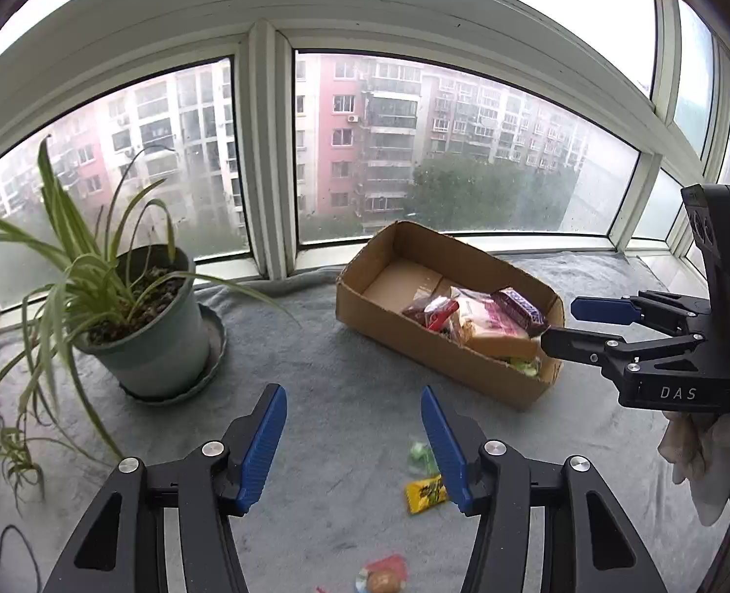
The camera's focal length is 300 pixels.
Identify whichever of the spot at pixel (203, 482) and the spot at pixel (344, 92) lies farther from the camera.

Probably the spot at pixel (344, 92).

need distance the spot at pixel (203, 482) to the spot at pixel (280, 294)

They're about 348 millimetres apart.

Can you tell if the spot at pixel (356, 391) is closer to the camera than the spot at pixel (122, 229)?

no

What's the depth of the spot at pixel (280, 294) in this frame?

392 millimetres from the camera.

